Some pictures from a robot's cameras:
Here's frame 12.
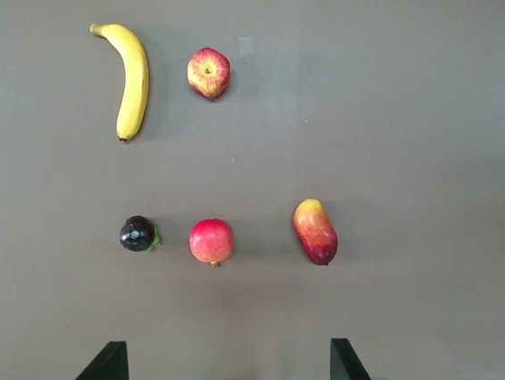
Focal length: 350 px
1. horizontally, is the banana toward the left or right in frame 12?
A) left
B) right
A
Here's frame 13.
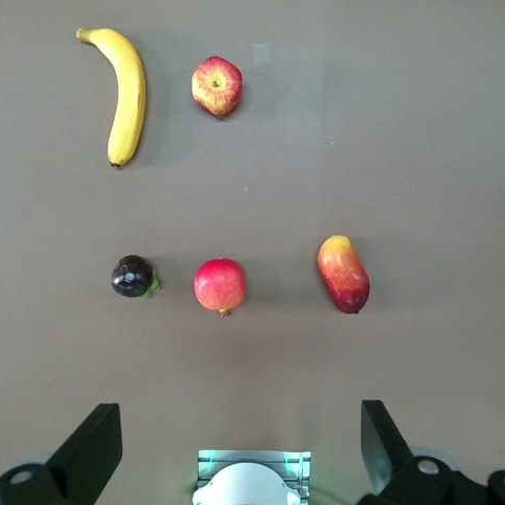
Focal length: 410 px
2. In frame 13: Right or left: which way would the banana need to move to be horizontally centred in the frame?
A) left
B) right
B
